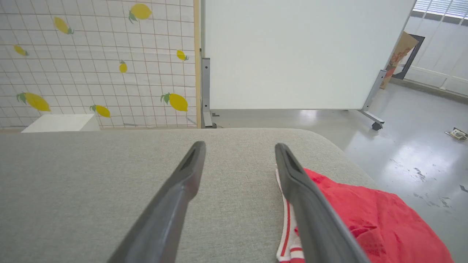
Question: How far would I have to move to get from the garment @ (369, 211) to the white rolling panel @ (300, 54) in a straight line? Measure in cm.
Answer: 95.7 cm

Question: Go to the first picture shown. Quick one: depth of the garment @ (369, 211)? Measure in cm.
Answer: 22.7 cm

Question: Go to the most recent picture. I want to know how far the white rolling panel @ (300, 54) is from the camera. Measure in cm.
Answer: 100.1 cm

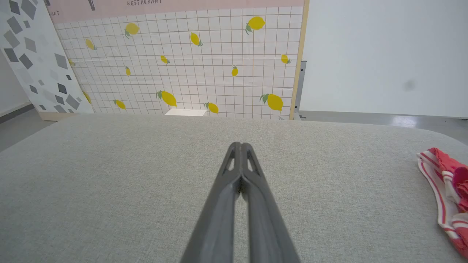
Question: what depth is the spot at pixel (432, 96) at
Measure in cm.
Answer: 94.5 cm

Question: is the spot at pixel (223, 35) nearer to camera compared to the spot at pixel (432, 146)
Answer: no

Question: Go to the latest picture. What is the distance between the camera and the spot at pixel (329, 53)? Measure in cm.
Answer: 92.8 cm

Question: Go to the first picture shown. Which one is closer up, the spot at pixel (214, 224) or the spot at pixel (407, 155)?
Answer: the spot at pixel (214, 224)

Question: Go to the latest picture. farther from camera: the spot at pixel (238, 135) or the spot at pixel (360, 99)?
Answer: the spot at pixel (360, 99)

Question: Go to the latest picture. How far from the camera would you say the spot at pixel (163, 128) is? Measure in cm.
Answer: 42.2 cm

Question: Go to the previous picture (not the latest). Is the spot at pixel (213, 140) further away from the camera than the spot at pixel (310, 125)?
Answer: no

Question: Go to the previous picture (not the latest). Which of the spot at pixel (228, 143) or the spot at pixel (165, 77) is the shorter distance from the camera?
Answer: the spot at pixel (228, 143)

